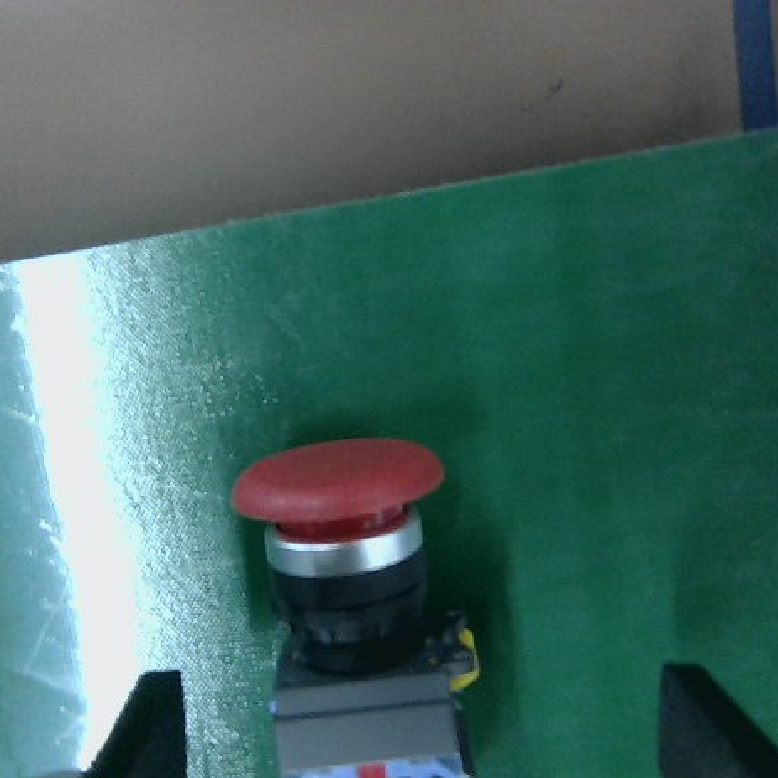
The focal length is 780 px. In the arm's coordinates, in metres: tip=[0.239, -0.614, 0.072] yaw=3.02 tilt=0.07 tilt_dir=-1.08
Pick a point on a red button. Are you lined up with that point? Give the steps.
Red button: at (350, 488)
Where the gripper would land: (417, 684)
Error right in the image ≈ -0.012 m
Error up in the image ≈ 0.043 m
Image right, in the arm's axes = (cos(yaw), sin(yaw)) = (cos(3.02), sin(3.02)) = (-0.993, 0.121)
Image up, in the arm's axes = (-sin(yaw), cos(yaw)) = (-0.121, -0.993)
Move = error right × image right + error up × image up = -0.012 × (-0.993, 0.121) + 0.043 × (-0.121, -0.993) = (0.007, -0.044) m
New position = tip + move = (0.239, -0.614) + (0.007, -0.044) = (0.246, -0.658) m
Length of the move = √(0.007² + (-0.044)²) = 0.045 m
Lined up (within 0.02 m)? 0.045 ≥ 0.02, so no
